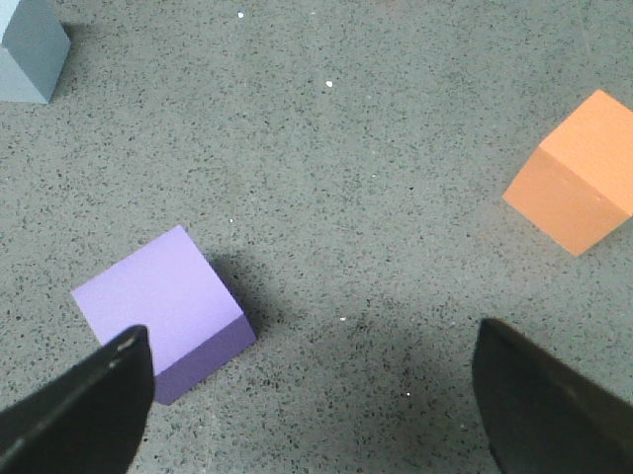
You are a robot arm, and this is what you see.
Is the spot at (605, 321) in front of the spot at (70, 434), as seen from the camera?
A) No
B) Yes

A

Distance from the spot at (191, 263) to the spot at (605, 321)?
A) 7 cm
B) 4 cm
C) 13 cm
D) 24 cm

D

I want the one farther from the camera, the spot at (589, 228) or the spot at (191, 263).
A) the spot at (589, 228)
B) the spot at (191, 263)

A

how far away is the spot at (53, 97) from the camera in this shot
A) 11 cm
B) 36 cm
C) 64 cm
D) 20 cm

B

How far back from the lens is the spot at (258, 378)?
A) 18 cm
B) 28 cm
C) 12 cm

B

